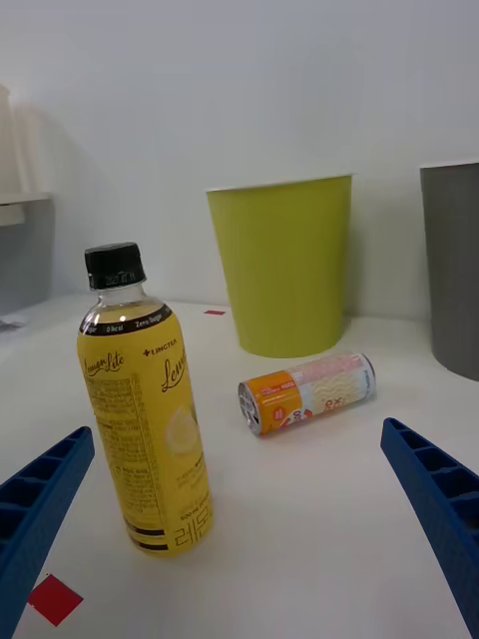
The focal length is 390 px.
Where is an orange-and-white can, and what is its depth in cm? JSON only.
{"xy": [307, 390], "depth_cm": 37.2}
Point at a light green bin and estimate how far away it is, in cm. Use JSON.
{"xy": [283, 265], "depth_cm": 48.9}
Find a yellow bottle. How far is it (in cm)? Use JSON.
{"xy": [147, 408], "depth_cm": 22.5}
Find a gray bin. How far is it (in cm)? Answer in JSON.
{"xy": [455, 265], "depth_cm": 39.9}
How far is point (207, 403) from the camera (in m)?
0.45
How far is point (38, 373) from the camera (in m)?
0.59
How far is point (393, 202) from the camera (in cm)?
56.6
